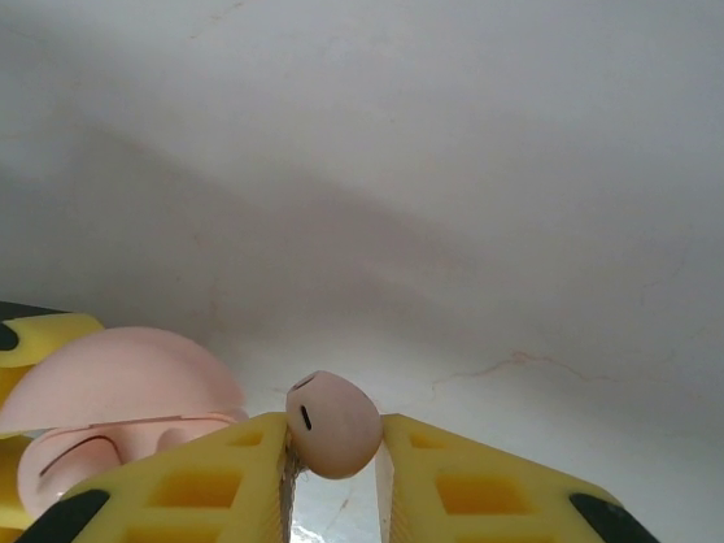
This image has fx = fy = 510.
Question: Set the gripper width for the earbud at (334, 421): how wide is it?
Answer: 1.3 centimeters

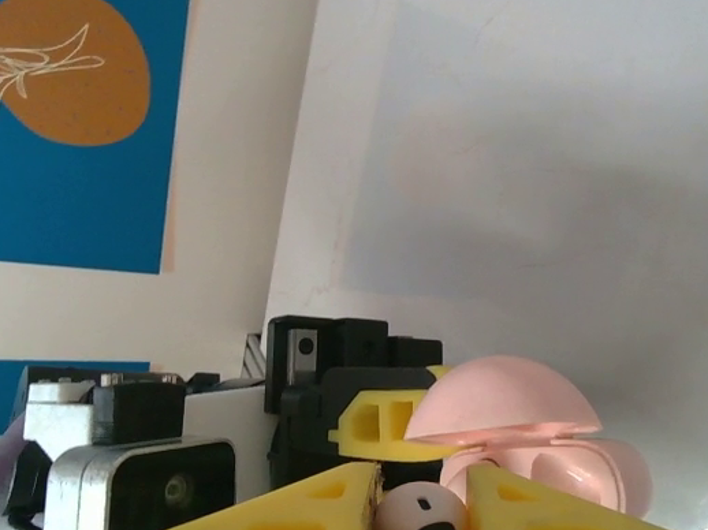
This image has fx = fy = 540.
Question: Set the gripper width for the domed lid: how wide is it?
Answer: 1.9 centimeters

